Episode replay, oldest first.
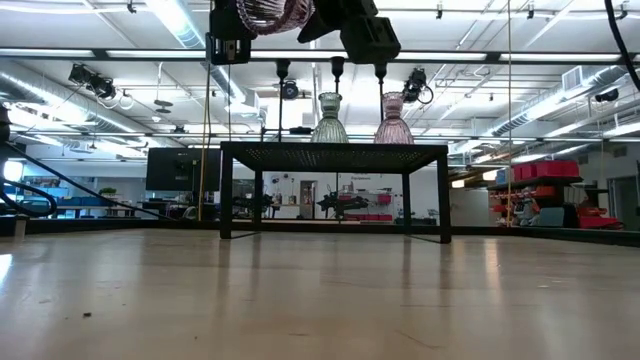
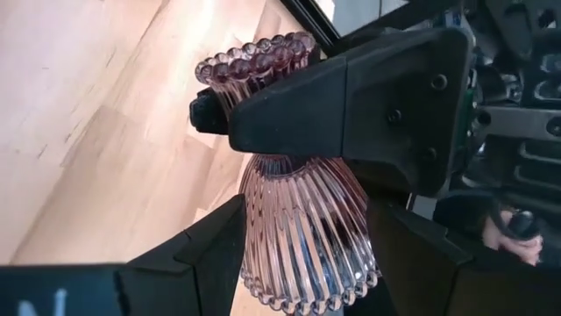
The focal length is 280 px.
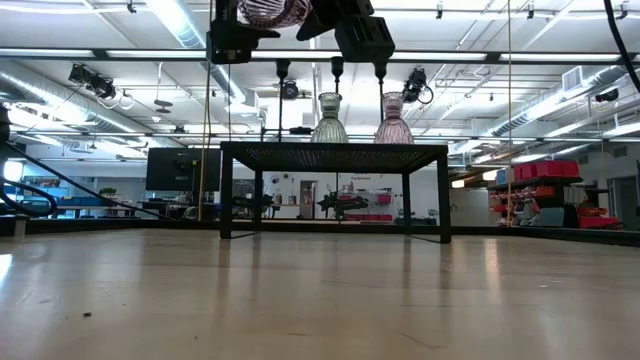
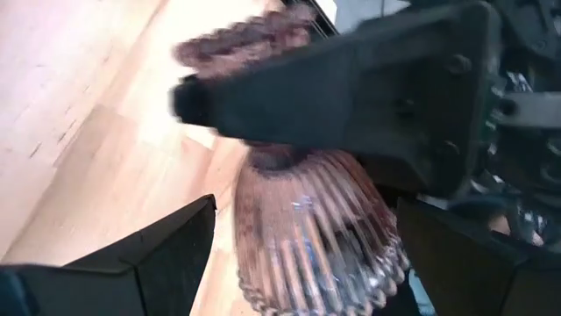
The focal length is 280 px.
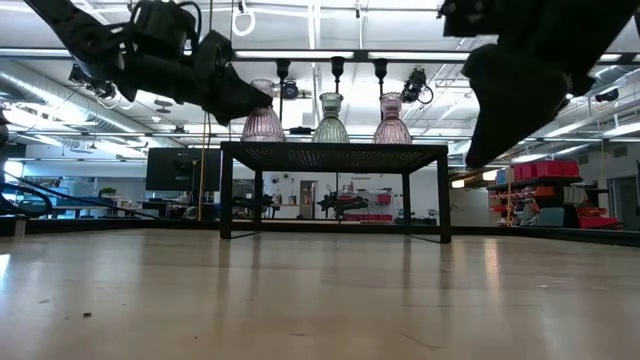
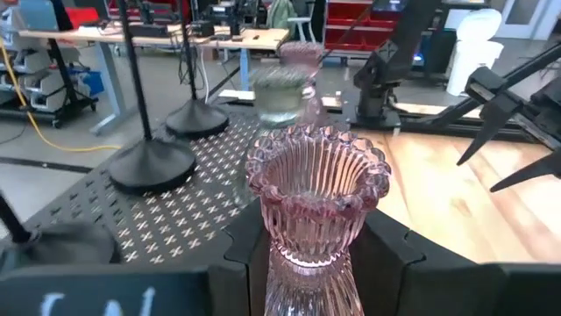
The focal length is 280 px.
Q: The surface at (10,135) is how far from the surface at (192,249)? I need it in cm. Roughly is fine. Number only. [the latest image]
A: 298
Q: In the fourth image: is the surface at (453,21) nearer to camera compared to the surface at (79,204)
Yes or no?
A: yes
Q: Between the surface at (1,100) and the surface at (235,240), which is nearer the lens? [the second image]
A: surface at (235,240)
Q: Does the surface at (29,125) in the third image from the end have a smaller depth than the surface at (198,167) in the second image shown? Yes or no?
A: yes
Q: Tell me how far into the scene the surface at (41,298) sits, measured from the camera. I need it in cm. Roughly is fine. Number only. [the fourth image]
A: 4
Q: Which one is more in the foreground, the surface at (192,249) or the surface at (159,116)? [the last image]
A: surface at (192,249)
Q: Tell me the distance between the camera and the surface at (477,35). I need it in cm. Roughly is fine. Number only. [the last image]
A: 308
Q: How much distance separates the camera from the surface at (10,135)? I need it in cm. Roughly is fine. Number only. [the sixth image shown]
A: 225
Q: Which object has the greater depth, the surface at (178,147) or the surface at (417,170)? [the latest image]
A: surface at (417,170)
